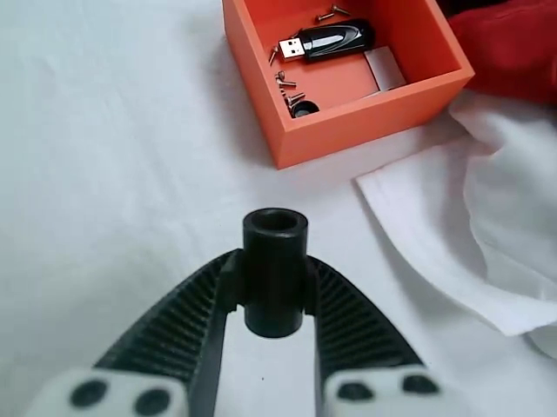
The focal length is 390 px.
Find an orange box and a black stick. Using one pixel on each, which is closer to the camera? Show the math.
Orange box: pixel (365, 112), depth ≈ 19.6 cm
Black stick: pixel (326, 39), depth ≈ 24.2 cm
Comparison: 19.6 < 24.2
Closer to the camera: orange box
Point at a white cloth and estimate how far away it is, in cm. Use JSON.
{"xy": [488, 234], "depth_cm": 20.5}
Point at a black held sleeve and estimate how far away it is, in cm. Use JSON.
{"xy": [275, 261], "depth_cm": 12.5}
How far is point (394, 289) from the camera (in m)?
0.217
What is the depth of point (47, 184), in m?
0.216
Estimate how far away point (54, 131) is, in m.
0.225
